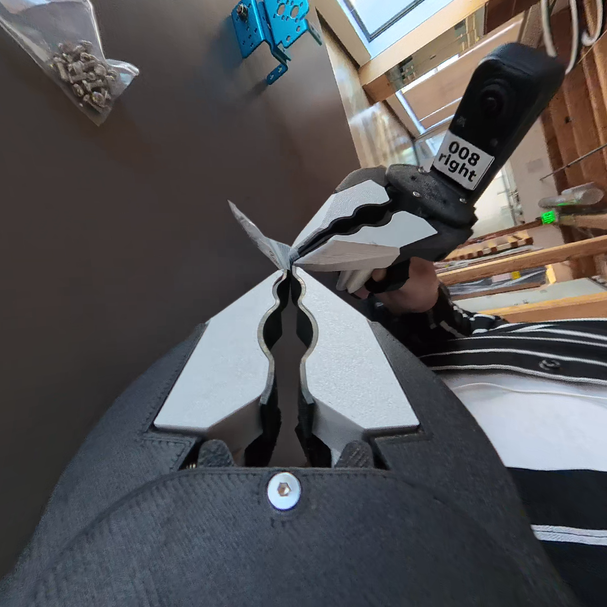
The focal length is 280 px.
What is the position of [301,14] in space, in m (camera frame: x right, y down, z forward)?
(-0.003, -0.226, 0.213)

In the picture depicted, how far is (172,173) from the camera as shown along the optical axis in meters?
0.152

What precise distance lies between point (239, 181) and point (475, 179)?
17.5cm

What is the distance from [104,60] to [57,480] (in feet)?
0.577

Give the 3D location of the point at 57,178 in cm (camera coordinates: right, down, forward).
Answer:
(-9.9, -5.0, 10.7)

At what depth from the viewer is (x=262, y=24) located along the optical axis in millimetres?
220

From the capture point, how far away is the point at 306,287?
0.116m

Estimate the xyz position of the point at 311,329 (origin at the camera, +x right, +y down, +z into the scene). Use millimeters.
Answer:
(2, 9, 98)

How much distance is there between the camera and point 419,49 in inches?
186.93

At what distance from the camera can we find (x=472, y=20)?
14.734 ft

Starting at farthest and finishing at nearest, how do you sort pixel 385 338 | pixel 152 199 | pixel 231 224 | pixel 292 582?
pixel 231 224 > pixel 152 199 > pixel 385 338 > pixel 292 582

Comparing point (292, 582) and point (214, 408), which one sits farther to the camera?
point (214, 408)

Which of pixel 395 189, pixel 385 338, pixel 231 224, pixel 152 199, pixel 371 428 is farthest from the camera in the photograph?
pixel 395 189

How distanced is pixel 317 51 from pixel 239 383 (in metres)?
0.494

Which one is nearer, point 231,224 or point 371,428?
point 371,428

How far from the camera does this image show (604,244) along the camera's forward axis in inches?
130.45

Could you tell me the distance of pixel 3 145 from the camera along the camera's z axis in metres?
0.095

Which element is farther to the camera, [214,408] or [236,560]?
[214,408]

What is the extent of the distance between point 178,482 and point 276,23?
31.5 centimetres

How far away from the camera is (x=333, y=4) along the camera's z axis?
147.39 inches

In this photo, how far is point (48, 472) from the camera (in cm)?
9.0

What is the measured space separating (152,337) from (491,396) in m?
0.246

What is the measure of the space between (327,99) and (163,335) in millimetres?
406
